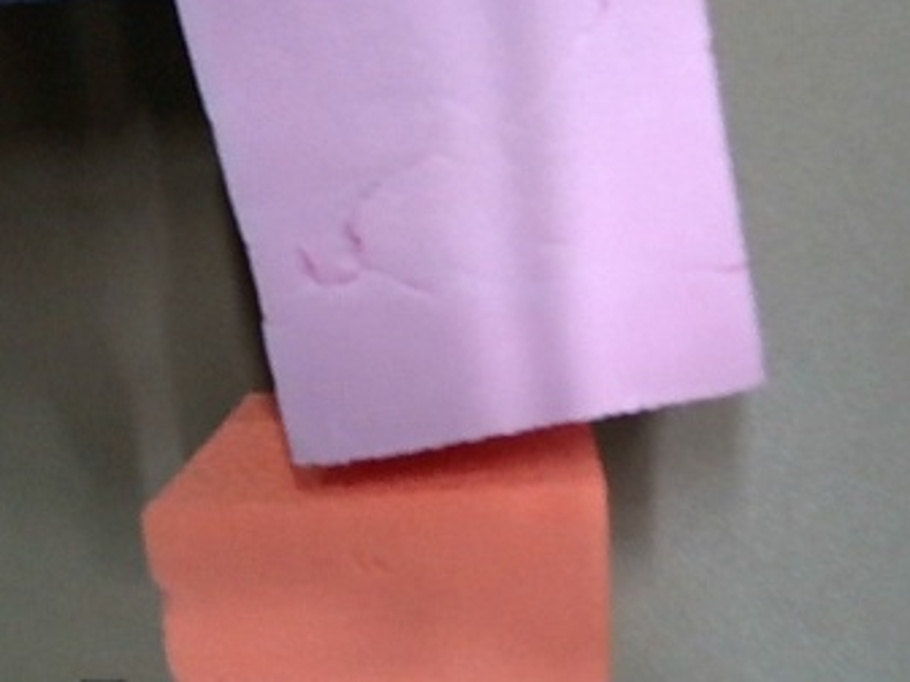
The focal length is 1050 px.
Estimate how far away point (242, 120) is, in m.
0.12
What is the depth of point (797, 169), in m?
0.18
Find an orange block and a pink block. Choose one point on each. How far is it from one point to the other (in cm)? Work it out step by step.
Orange block: pixel (388, 629), depth ~ 13.0 cm
Pink block: pixel (461, 82), depth ~ 11.9 cm
Difference across the image ~ 6.6 cm
Depth difference = 13.0 - 11.9 = 1.1 cm
Total distance = sqrt(difference across the image**2 + depth difference**2) = sqrt(6.6**2 + 1.1**2) = 6.7 cm
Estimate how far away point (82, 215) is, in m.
0.18
